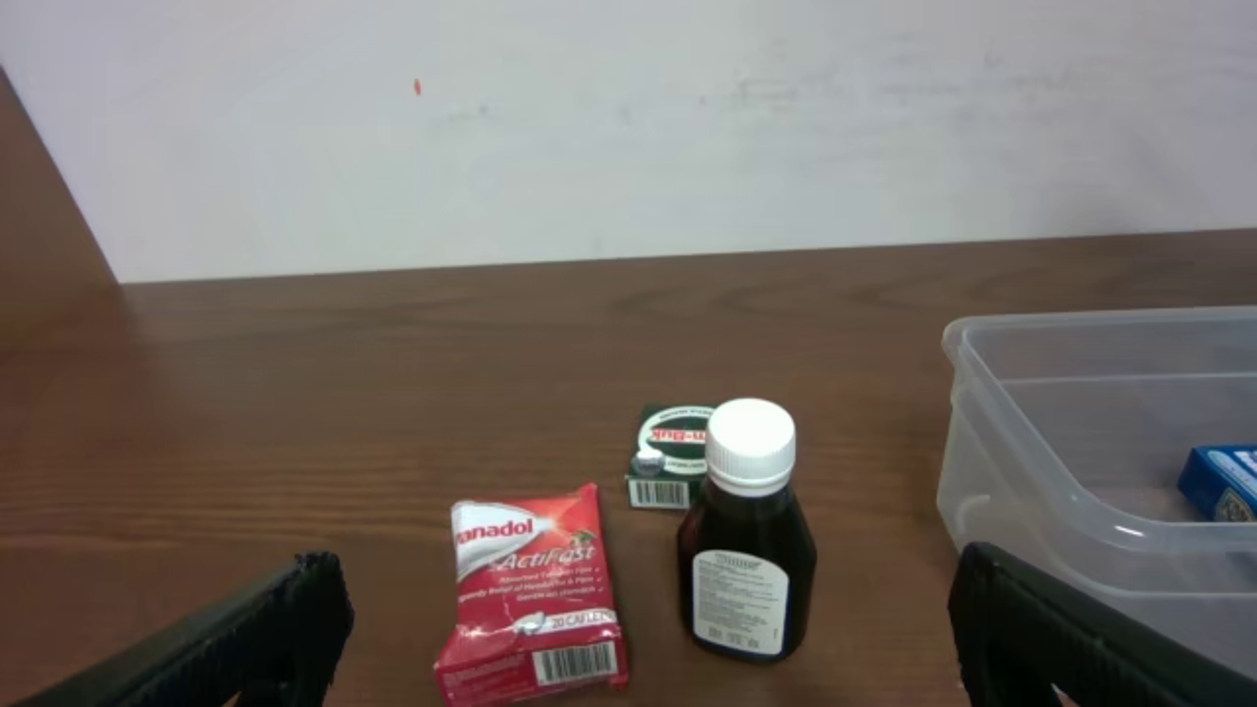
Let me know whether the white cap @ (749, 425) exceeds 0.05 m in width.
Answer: No.
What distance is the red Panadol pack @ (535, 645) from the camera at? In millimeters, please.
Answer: 237
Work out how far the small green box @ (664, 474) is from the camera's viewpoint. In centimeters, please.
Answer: 32
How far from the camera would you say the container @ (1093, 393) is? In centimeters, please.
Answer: 30
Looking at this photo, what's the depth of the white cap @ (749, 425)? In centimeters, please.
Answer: 22
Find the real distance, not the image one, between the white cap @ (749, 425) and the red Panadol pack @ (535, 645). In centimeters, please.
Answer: 12
